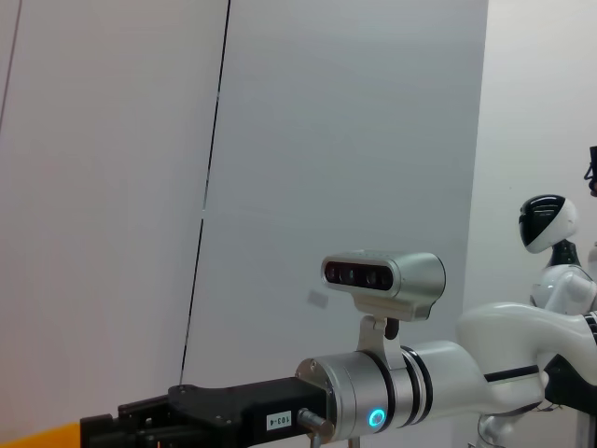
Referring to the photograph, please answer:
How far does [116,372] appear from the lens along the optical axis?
71.4 cm

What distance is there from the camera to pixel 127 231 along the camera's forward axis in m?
0.714

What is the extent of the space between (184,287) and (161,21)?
0.380 m

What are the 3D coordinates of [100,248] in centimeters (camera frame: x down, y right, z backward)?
(2.6, -22.3, -66.4)

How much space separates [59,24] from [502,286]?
7.229 feet

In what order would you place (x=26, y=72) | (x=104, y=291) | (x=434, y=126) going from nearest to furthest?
(x=26, y=72) → (x=104, y=291) → (x=434, y=126)

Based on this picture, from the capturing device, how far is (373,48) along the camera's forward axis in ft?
2.840

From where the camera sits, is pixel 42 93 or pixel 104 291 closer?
pixel 42 93

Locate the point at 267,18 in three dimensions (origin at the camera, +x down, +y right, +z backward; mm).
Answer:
(-335, -40, -919)

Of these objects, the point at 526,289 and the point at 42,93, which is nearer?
the point at 42,93

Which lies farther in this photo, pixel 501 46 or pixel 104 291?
pixel 501 46

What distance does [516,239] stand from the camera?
7.941ft

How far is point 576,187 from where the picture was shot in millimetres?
2384

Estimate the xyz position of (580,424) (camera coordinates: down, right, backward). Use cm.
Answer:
(66.2, 96.4, -191.3)

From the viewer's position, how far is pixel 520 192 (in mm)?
2433

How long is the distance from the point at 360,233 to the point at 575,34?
2114 millimetres

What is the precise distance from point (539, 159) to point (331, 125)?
6.053 ft

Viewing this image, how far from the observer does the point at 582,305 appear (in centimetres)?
174.1

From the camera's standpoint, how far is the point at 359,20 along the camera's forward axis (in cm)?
87.8

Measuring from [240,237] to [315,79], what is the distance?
0.272m

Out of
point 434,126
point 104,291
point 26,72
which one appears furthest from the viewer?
point 434,126

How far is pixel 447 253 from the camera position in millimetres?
801

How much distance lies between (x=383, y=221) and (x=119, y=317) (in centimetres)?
38.7
